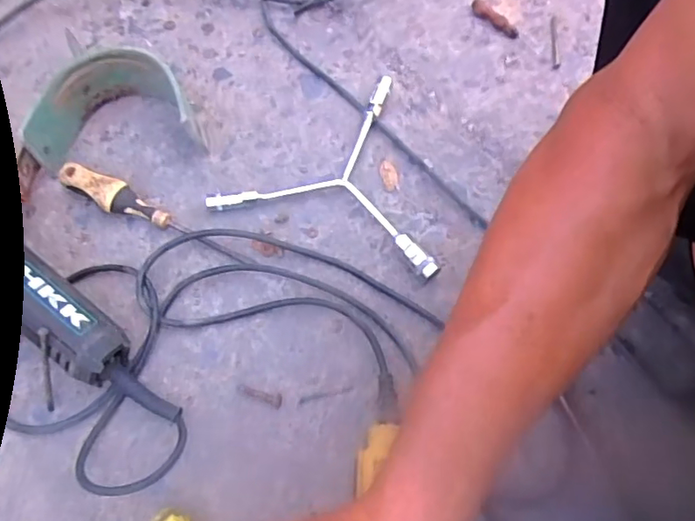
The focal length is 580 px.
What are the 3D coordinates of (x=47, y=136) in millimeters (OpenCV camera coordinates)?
(-298, -123, 573)

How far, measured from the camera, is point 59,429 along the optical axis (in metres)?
0.483

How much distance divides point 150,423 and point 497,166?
42.3 centimetres

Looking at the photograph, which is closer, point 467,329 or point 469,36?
point 467,329

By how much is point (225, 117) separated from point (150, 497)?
1.261 ft

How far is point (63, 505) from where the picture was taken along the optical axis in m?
0.463

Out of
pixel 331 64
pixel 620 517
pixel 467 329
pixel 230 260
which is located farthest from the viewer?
pixel 331 64

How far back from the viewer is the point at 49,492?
0.466 m

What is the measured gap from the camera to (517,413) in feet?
0.895

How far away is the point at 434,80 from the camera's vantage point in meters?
0.664

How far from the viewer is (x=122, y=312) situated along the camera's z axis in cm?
51.9

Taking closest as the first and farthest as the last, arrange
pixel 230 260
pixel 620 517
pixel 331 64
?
pixel 620 517, pixel 230 260, pixel 331 64

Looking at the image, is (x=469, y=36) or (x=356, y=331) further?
(x=469, y=36)

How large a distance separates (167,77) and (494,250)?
41.7cm

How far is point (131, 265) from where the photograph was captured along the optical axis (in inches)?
21.59

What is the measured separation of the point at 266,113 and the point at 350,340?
10.99 inches

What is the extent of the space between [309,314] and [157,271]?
0.495ft

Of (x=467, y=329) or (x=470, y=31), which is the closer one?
(x=467, y=329)

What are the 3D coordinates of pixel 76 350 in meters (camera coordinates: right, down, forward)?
(-0.216, 0.071, 0.458)

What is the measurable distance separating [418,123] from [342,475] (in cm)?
37.3

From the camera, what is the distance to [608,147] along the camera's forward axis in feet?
0.896

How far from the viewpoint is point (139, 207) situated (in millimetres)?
561

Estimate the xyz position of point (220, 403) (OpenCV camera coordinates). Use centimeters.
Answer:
(-10.8, 12.1, 48.9)
